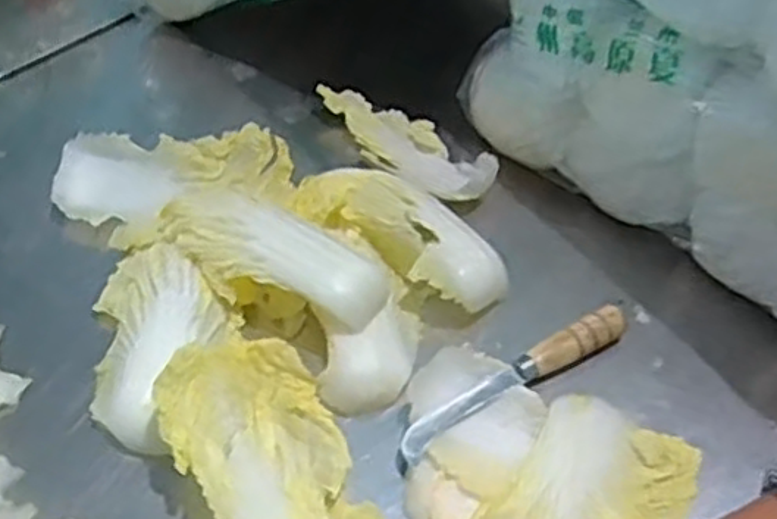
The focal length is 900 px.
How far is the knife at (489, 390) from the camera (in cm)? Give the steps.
Edge pixels: (397, 453), (623, 314)
True size parallel to the image plane ≈ 19.2 cm
Size in pixels = √((623 - 397)² + (453 - 314)²) = 265 px
Distance = focal length · true size / size in pixels = 900 · 19.2 / 265 = 65.2 cm
